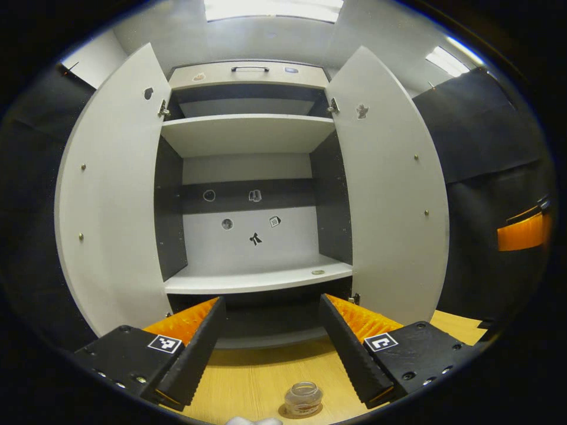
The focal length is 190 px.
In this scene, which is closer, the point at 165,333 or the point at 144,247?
the point at 165,333

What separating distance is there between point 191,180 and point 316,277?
1.660ft

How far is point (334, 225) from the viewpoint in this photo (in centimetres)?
54.8

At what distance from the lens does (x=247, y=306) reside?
58.8 cm

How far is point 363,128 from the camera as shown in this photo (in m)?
0.34

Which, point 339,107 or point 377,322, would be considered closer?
point 377,322

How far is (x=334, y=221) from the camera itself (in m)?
0.55

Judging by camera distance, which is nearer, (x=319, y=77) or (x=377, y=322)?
(x=377, y=322)

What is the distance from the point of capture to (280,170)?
0.66 meters

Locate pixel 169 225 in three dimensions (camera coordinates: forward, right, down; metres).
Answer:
(0.445, -0.302, 0.039)

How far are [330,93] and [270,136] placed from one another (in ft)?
0.77

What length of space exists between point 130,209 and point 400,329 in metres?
0.37

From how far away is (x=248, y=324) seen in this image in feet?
1.55

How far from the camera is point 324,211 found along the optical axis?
1.999ft

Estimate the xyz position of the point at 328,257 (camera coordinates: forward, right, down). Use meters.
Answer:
(0.605, 0.150, 0.166)

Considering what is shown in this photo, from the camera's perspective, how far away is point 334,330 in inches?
3.99

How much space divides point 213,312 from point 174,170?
52.5 centimetres

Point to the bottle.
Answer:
(302, 399)
